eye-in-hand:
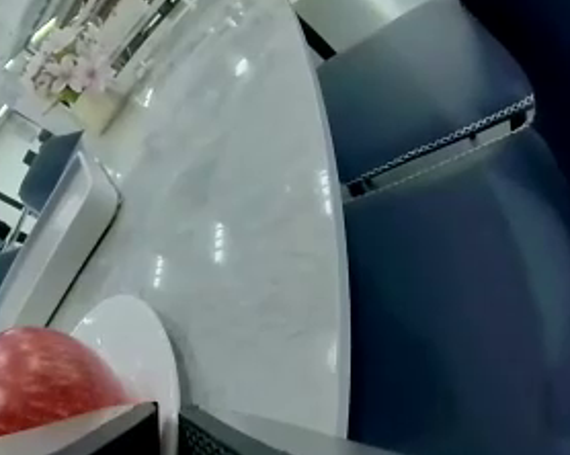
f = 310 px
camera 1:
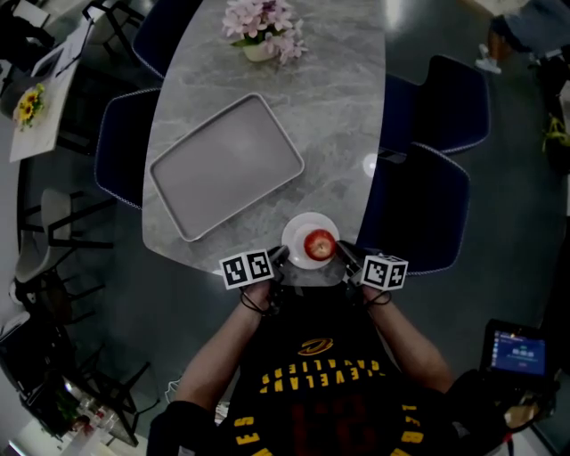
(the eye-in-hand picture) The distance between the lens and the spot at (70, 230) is 8.5 inches.
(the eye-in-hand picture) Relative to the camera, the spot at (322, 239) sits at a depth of 4.5 inches.
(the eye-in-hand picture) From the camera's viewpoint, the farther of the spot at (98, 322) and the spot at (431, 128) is the spot at (431, 128).
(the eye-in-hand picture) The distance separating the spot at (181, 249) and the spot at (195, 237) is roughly 0.4 inches.
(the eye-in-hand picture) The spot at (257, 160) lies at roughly 6.3 inches from the camera.
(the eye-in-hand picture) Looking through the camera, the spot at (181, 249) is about 6.4 inches away.
